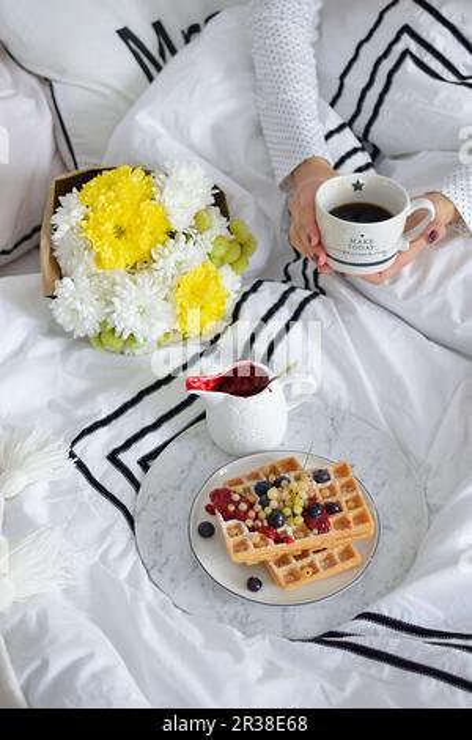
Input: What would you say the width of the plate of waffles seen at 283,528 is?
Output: 0.6 feet
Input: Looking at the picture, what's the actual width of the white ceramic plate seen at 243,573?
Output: 0.6 feet
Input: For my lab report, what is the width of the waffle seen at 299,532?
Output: 0.3 feet
